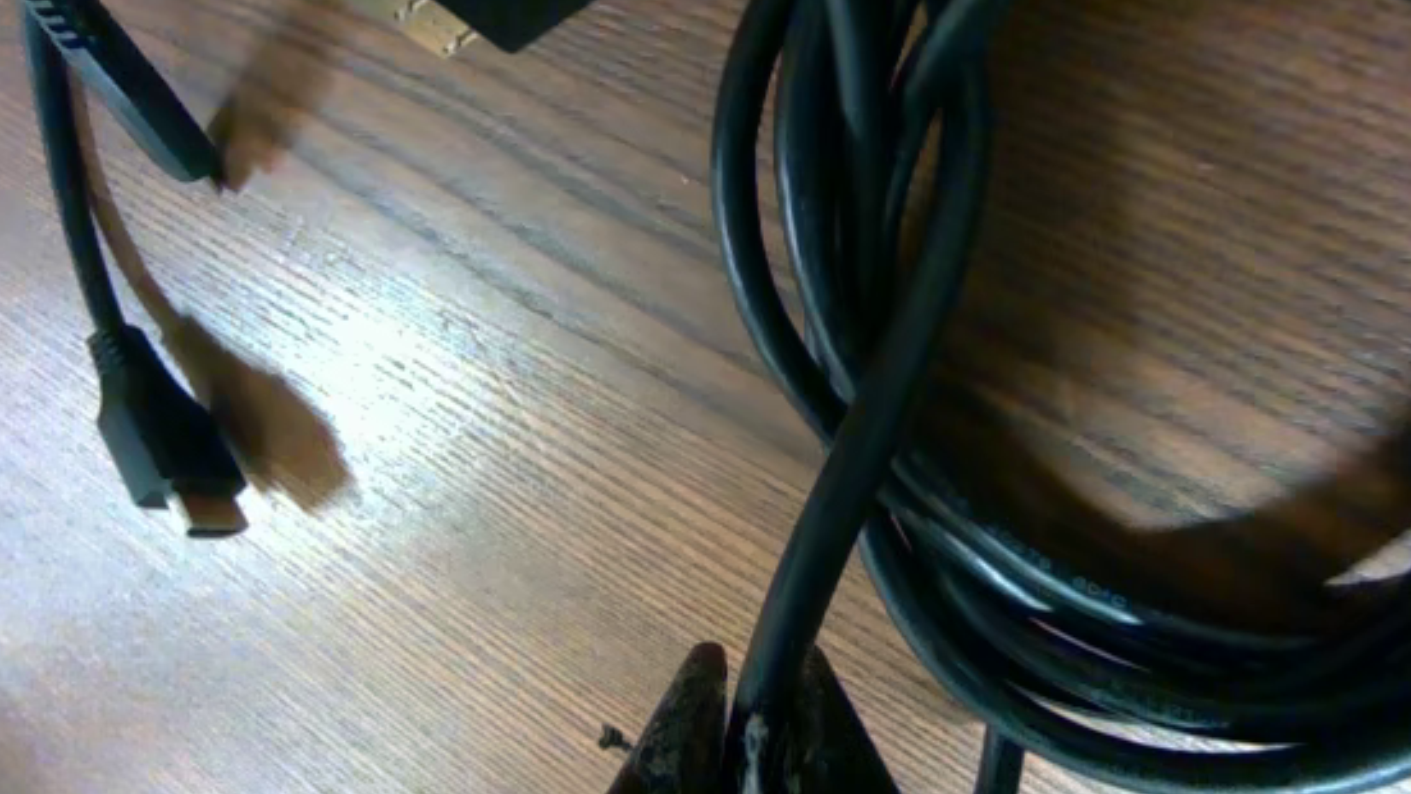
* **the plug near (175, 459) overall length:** 4.9 centimetres.
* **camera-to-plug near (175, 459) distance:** 17.0 centimetres.
